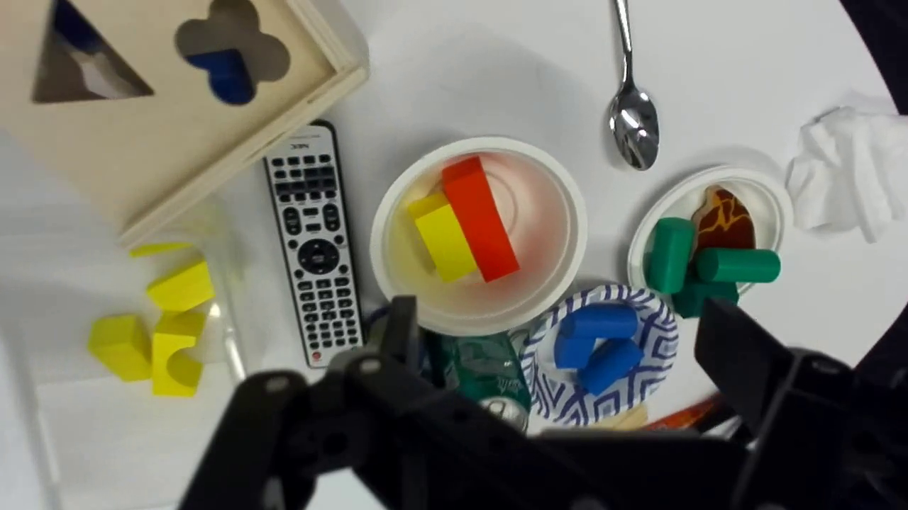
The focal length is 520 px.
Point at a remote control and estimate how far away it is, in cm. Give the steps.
Position in the image: (319, 255)
Edge pixels: (282, 249), (348, 240)
Span in pixels = √((348 − 282)² + (249 − 240)²) = 67 px
Physical span ≈ 4.9 cm
Depth = focal length × physical span ÷ span in pixels = 520 × 4.9 ÷ 67 = 38.0 cm
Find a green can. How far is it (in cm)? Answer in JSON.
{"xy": [489, 369], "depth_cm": 37.1}
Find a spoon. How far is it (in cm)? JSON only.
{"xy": [635, 127], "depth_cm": 38.6}
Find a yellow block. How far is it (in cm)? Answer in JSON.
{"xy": [446, 244], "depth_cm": 38.3}
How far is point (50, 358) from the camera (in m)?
0.412
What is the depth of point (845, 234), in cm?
48.1
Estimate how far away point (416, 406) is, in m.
0.095
